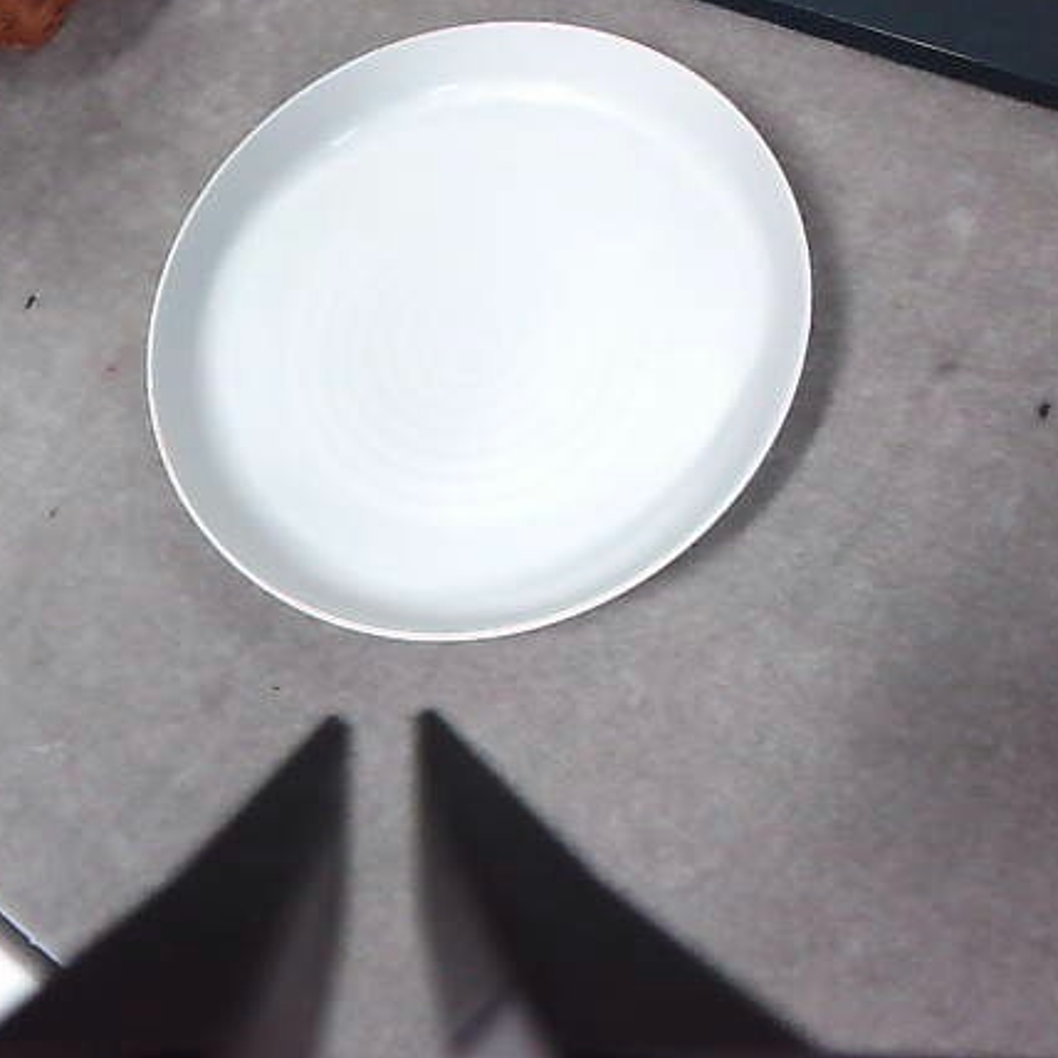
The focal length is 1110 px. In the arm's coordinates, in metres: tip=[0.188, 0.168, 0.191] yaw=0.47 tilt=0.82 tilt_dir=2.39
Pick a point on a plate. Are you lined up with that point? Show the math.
Plate: at (480, 327)
Where the gripper would land if lowered vertically: (611, 856)
Offset right in the image ≈ -0.026 m
Offset up in the image ≈ 0.145 m
Image right, in the arm's axes = (cos(yaw), sin(yaw)) = (cos(0.47), sin(0.47)) = (0.892, 0.453)
Image up, in the arm's axes = (-sin(yaw), cos(yaw)) = (-0.453, 0.892)
Move = offset right * image right + offset up * image up = -0.026 * (0.892, 0.453) + 0.145 * (-0.453, 0.892) = (-0.089, 0.118) m
Goal = tip + move = (0.188, 0.168) + (-0.089, 0.118) = (0.099, 0.286) m
Length of the move = sqrt((-0.089)^2 + 0.118^2) = 0.148 m
Lined up (within 0.02 m)? 0.148 >= 0.02, so no
